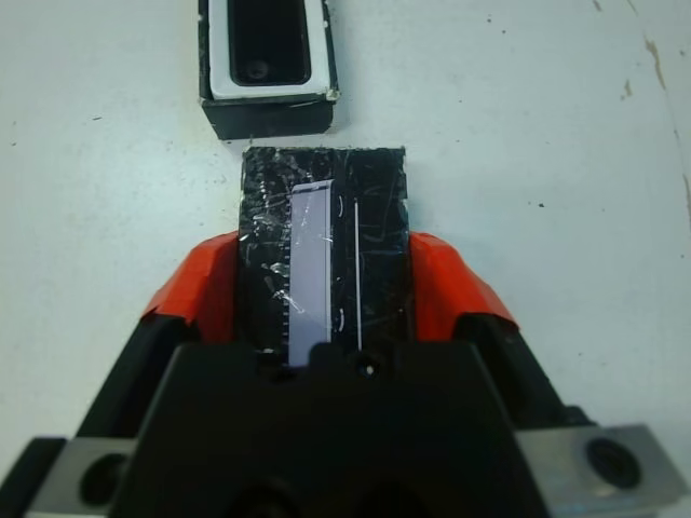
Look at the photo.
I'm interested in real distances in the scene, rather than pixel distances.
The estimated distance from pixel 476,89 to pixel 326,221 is 10 centimetres.
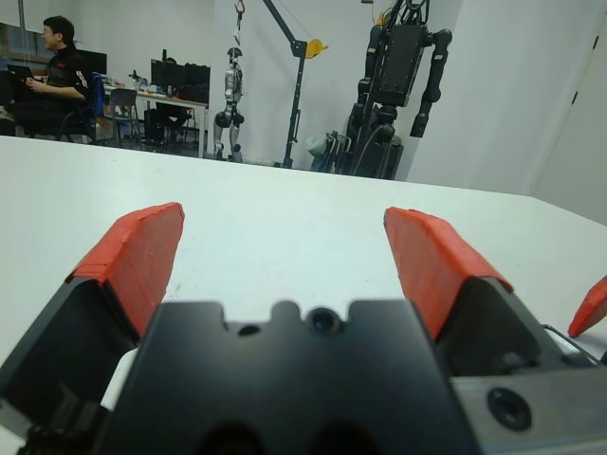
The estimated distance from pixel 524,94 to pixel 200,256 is 261 centimetres.
